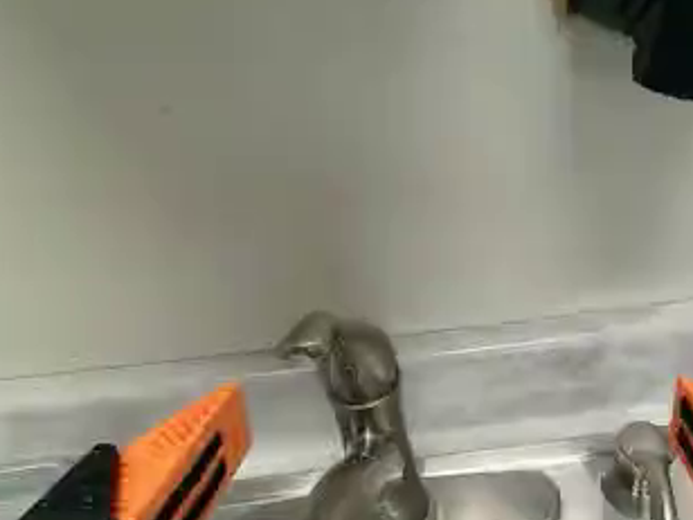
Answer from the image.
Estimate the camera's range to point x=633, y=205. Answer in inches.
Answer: Around 14.5 in.
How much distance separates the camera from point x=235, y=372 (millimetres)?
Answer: I'd estimate 458 mm.
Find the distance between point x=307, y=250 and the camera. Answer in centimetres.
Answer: That's 40.8 cm.
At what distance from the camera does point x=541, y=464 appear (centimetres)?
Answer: That's 42.5 cm.
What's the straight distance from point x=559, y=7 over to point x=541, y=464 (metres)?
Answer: Straight line: 0.347 m.
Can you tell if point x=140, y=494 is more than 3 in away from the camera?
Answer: Yes
